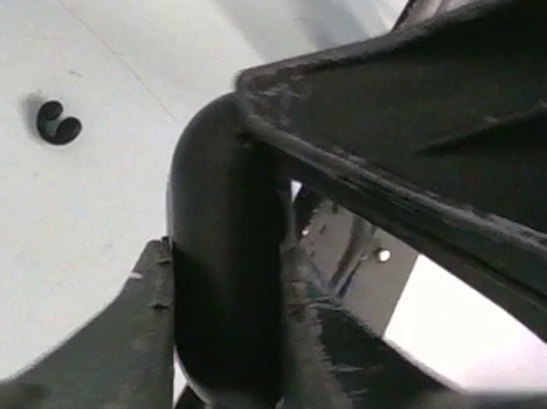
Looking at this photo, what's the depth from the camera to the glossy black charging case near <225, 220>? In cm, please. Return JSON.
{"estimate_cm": 14.3}

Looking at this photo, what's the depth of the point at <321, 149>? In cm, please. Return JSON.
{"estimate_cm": 12.8}

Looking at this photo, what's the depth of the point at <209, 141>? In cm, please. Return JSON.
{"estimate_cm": 14.7}

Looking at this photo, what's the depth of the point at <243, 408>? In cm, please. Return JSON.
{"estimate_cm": 13.3}

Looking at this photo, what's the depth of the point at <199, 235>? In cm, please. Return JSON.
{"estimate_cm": 14.3}

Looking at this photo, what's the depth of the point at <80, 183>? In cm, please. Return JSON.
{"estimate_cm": 42.6}

